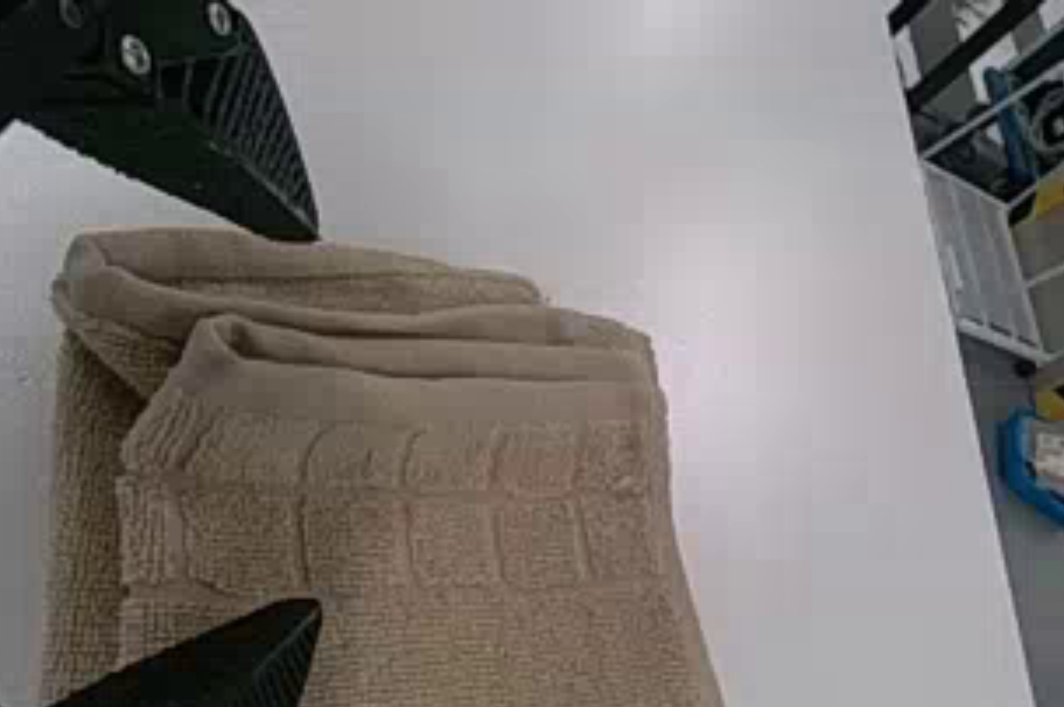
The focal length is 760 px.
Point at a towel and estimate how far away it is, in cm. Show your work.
Position in the image: (509, 645)
Opposite edges: (57, 533), (673, 533)
Size in pixels = 673 - 57 = 616 px
Actual size ≈ 19.8 cm
Depth = focal length × actual size / size in pixels = 760 × 19.8 / 616 = 24.4 cm
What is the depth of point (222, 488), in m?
0.219
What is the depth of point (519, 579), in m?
0.262
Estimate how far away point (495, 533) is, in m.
0.261
